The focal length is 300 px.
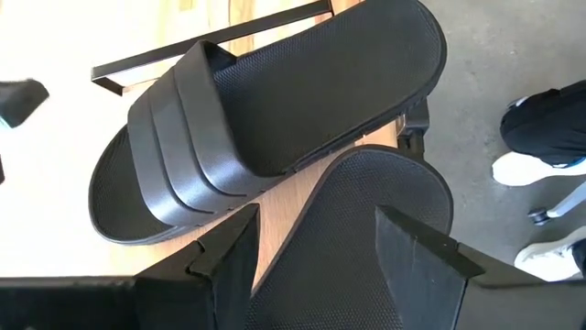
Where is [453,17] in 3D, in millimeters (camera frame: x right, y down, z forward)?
(638, -601, 1179)

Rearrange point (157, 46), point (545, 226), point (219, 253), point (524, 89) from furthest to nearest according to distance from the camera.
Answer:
point (524, 89)
point (545, 226)
point (157, 46)
point (219, 253)

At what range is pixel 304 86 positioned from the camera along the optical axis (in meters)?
0.238

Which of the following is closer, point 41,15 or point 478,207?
point 41,15

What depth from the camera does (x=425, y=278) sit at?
73mm

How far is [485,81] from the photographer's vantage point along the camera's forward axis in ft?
3.609

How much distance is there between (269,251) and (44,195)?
0.371 metres

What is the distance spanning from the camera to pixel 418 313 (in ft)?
0.249

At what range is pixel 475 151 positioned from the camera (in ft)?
3.441

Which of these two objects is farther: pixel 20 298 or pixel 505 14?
pixel 505 14

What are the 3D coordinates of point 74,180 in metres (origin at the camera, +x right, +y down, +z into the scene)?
(-0.334, 0.019, 0.445)

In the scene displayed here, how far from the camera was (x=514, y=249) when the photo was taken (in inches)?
37.80

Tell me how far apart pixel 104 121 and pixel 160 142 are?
0.323 m

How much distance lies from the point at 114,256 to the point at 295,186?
10.55 inches

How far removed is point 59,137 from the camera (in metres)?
0.470

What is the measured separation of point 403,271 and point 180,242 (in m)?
0.358

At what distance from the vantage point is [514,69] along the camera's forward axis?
3.581ft

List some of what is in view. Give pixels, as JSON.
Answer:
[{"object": "black slide", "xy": [365, 239]}]
